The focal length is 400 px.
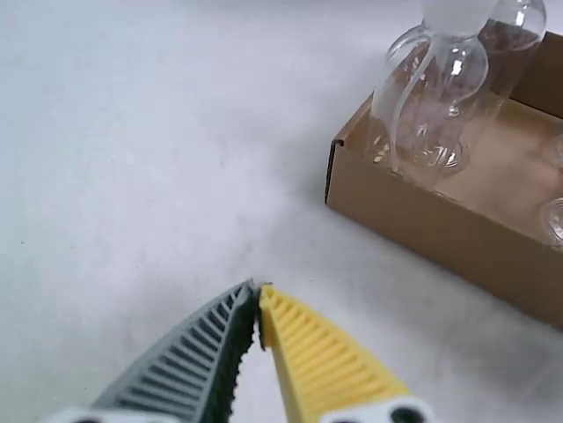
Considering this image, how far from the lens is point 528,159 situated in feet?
0.933

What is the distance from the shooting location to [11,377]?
0.201m

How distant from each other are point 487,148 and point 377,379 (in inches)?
9.97

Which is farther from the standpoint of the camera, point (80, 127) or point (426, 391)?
point (80, 127)

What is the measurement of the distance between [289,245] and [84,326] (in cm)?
12.2

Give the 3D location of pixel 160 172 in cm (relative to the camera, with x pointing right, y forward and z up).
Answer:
(-8.4, 27.6, 2.9)

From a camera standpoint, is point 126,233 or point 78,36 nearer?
point 126,233

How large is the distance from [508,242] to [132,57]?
31.8 cm

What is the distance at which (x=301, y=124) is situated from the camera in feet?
0.992

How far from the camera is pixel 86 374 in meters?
0.201

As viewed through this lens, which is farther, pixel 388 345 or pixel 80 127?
pixel 80 127

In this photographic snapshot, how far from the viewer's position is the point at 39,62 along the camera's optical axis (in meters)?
0.344

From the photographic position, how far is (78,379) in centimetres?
20.0

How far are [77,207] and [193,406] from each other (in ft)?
0.715

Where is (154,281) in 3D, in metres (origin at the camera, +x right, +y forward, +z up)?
(-0.073, 0.228, -0.038)

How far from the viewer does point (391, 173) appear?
0.207m

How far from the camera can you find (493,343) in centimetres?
20.9

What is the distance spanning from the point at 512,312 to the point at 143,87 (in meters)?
0.303

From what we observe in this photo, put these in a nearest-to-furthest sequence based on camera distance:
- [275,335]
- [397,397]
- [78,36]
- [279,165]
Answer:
[397,397]
[275,335]
[279,165]
[78,36]

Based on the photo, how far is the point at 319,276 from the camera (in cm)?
23.2

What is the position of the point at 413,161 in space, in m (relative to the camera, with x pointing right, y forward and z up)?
(0.092, 0.277, 0.037)

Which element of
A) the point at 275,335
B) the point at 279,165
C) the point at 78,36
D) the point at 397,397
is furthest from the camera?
the point at 78,36

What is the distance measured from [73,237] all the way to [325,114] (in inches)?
7.75
